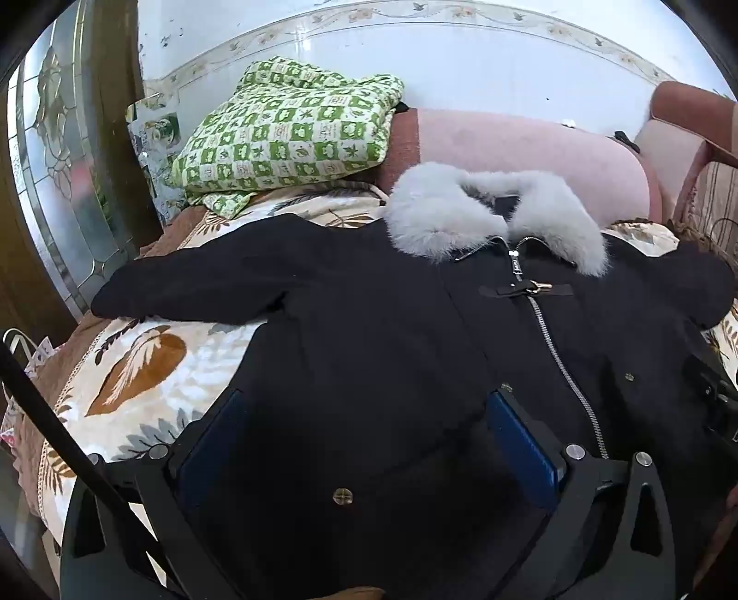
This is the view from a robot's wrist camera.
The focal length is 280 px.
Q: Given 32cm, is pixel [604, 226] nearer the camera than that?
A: nope
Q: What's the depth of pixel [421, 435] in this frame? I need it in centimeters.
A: 15.7cm
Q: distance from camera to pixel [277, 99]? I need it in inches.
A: 18.2in
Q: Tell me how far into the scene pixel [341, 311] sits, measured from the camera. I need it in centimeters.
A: 24.4cm
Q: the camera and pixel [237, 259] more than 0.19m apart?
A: yep
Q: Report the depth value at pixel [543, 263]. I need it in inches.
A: 12.7in
